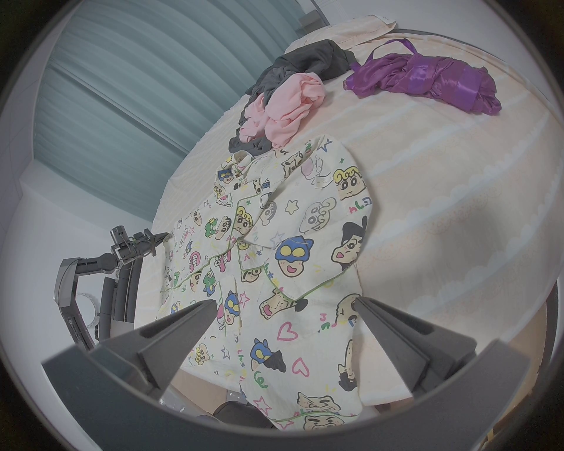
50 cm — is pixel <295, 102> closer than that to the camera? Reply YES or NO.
YES

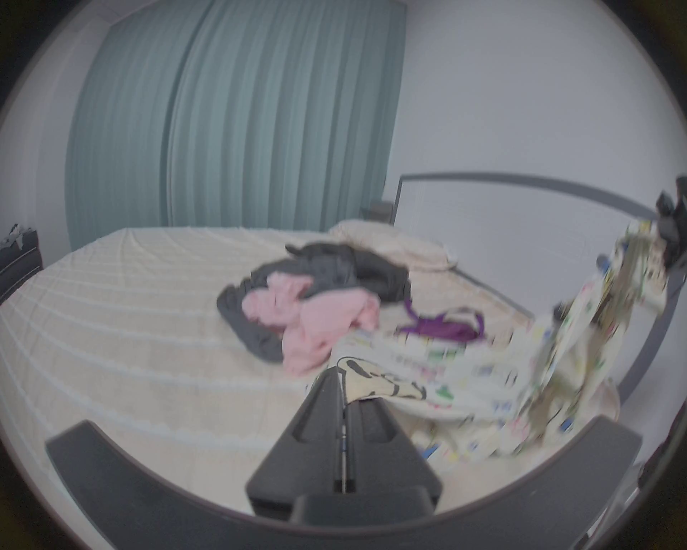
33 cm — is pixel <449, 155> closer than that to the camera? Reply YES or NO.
NO

